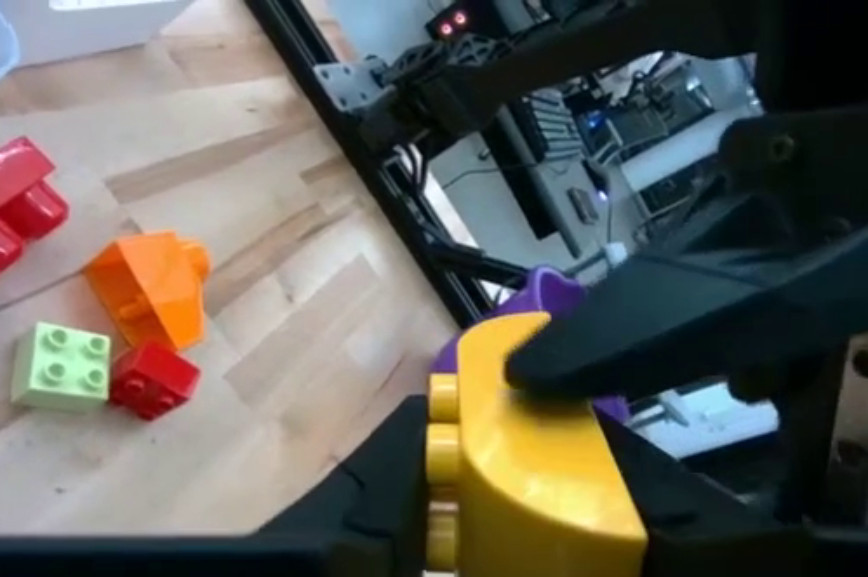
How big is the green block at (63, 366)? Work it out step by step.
Real size ≈ 3.7 cm
Opposite edges: (57, 409), (69, 327)
Size in pixels = √((69 - 57)² + (409 - 327)²) = 83 px
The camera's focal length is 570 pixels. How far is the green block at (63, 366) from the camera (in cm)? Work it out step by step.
Depth = focal length × real size / size in pixels = 570 × 3.7 / 83 = 25.4 cm
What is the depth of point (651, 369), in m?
0.077
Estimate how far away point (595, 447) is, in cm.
7.7
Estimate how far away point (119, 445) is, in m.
0.267
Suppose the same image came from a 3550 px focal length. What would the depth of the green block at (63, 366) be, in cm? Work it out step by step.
Depth = focal length × real size / size in pixels = 3550 × 3.7 / 83 = 158.3 cm
